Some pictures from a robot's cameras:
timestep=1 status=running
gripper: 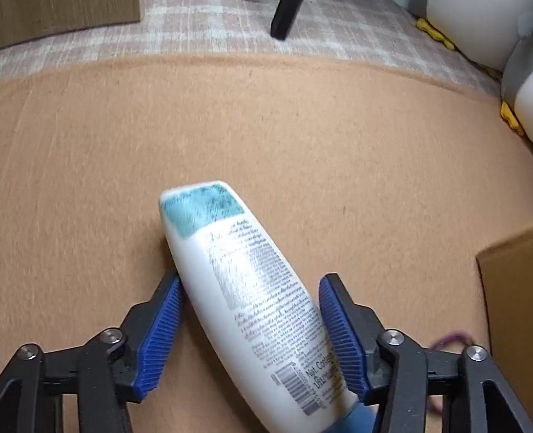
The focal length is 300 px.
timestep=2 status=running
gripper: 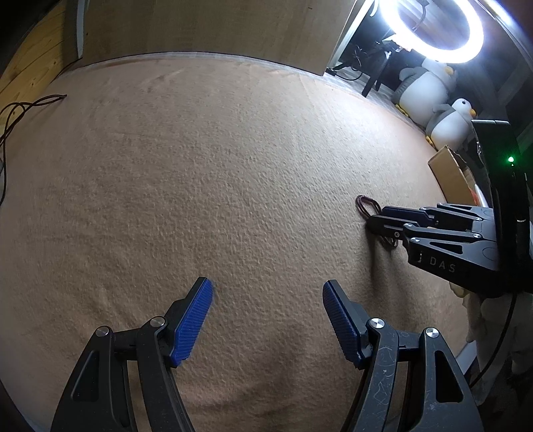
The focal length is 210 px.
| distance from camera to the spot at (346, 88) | 36 cm |
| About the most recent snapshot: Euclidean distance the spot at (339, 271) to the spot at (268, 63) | 39 cm |
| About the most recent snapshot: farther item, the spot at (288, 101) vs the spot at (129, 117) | The spot at (288, 101) |
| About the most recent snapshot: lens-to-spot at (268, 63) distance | 31 cm |
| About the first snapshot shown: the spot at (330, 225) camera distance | 14 cm |
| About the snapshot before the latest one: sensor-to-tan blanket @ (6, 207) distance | 11 cm |
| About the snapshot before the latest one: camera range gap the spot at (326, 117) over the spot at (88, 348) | 10 cm |
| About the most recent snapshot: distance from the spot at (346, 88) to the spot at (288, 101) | 24 cm |
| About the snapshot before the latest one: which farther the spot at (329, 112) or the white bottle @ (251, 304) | The spot at (329, 112) |
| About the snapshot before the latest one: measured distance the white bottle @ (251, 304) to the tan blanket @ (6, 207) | 13 cm |
